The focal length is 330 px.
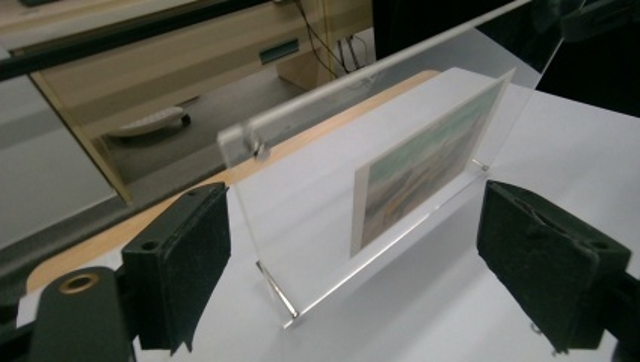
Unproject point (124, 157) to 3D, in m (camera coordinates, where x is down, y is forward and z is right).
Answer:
(-0.123, 1.691, -1.017)

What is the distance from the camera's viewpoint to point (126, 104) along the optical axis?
1257 mm

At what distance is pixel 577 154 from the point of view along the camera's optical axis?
1.455 ft

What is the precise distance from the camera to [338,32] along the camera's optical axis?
1.694 meters

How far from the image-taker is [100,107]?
120.8 cm

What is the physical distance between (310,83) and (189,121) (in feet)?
2.380

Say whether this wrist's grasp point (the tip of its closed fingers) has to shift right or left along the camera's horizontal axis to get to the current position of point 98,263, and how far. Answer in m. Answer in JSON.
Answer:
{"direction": "left", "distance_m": 0.278}

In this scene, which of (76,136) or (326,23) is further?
(326,23)

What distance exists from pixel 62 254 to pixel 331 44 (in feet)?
5.108

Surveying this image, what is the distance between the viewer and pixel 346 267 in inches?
13.84

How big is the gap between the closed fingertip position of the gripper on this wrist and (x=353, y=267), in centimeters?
25.6

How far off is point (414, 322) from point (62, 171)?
138.7cm

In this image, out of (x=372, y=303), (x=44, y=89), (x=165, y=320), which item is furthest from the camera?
(x=44, y=89)

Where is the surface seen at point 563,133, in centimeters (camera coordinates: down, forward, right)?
(-7.1, 48.1, 36.0)

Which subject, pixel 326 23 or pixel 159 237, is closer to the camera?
pixel 159 237

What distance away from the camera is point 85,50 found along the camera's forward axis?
0.826 meters

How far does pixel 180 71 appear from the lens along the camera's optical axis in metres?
1.319

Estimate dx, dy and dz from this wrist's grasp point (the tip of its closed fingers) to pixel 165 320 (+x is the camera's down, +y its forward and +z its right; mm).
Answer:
(21, -47, -41)

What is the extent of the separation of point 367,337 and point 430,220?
0.519 feet

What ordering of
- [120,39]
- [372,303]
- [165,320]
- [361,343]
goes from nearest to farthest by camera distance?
[165,320] → [361,343] → [372,303] → [120,39]

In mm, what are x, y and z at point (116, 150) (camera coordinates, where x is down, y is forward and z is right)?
(-169, 1756, -1097)

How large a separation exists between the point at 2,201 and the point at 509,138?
1.531 metres

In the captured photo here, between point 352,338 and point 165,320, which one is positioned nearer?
point 165,320

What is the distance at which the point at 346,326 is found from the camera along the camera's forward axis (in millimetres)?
308

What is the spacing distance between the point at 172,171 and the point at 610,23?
1.603 m

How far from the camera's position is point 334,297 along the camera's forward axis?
0.331m

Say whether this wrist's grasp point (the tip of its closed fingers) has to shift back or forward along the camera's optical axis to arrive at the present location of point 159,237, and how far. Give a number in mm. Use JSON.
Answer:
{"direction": "back", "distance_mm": 46}
